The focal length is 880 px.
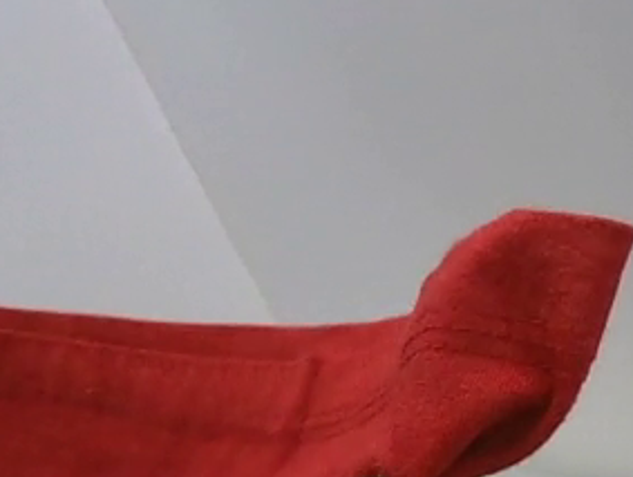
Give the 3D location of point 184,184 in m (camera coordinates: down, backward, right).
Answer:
(-0.059, -1.056, -0.150)

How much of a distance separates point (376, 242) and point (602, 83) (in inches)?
12.88

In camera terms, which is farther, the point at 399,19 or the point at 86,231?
the point at 86,231

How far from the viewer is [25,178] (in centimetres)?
92.7

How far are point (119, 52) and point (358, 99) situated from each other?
31.1 cm

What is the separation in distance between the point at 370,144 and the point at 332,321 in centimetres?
27.5

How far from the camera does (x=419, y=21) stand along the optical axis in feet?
2.451

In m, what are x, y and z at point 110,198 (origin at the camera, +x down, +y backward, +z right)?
(-0.040, -0.992, -0.220)

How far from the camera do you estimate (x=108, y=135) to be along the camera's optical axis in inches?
39.17

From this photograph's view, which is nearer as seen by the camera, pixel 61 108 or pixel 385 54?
pixel 385 54

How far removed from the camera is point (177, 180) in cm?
105.2

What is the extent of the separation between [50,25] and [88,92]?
2.87 inches

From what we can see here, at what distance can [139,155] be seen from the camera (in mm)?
1019

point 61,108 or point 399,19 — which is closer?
point 399,19

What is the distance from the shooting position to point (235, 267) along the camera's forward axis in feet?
3.612

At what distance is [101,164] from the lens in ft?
3.236

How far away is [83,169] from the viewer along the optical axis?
3.188ft

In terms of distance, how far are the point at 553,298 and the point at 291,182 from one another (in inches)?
32.88

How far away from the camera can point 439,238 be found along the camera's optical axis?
87.1 centimetres

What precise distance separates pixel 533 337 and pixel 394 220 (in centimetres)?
77.0

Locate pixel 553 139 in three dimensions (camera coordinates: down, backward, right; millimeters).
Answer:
(-81, -727, 196)
